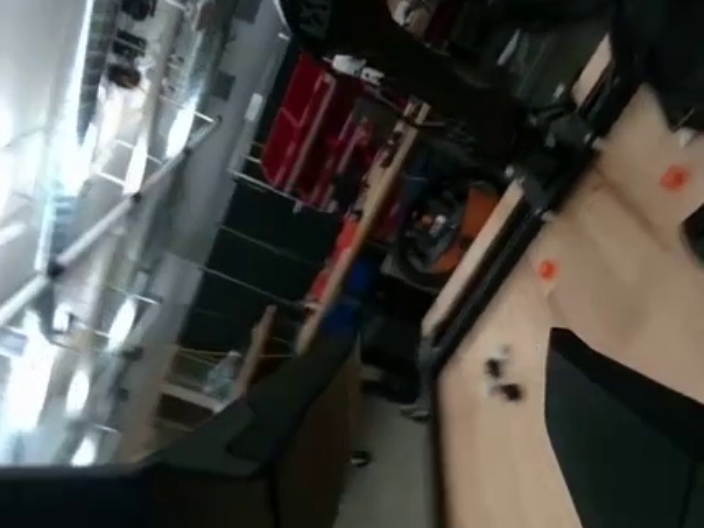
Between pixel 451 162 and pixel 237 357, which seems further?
pixel 237 357

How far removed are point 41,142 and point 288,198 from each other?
1.814m

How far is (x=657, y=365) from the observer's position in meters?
0.390

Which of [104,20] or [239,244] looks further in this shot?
[239,244]

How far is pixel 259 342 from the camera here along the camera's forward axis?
4.310m

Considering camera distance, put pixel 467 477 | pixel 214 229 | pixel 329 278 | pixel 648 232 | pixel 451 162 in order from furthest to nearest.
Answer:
pixel 214 229, pixel 329 278, pixel 451 162, pixel 467 477, pixel 648 232

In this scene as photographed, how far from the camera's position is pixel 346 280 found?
328.3 centimetres

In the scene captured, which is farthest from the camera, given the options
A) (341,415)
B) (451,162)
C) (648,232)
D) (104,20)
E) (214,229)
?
(214,229)

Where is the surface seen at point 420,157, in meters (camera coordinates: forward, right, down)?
(3.109, 0.406, -0.628)

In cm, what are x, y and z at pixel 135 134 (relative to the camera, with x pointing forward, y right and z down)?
(465.2, -179.5, -108.9)

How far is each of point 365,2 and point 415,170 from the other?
2.691 m

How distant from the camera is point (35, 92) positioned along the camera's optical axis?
152.53 inches

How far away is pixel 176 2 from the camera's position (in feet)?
14.210

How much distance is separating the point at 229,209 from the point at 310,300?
62.69 inches

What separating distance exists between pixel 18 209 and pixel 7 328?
0.874 meters

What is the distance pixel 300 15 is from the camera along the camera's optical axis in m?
0.434

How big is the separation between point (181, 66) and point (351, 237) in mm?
2436

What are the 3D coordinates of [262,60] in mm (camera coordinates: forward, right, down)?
(4540, -738, -1706)

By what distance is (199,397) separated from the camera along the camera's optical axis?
15.852 feet

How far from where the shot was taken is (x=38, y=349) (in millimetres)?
4582

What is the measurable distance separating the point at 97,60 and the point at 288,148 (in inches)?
60.04

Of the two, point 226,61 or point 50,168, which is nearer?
point 50,168

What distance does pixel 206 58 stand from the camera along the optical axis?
4508mm
